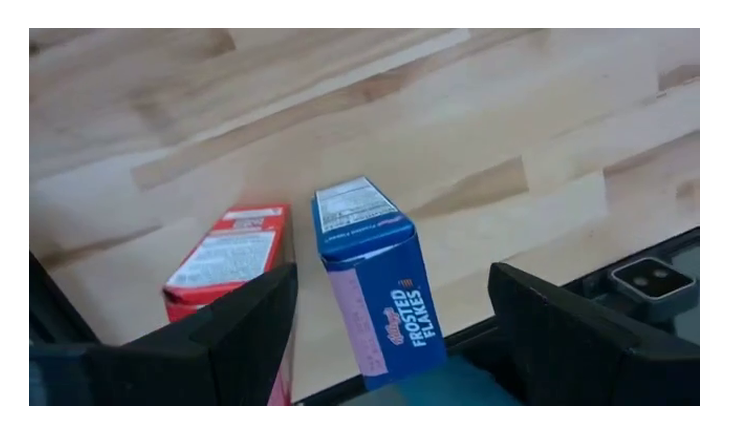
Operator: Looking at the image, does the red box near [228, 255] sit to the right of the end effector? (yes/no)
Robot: no
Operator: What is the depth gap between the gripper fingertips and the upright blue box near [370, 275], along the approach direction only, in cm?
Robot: 2.4 cm
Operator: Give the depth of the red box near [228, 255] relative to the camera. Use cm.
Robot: 16.1 cm
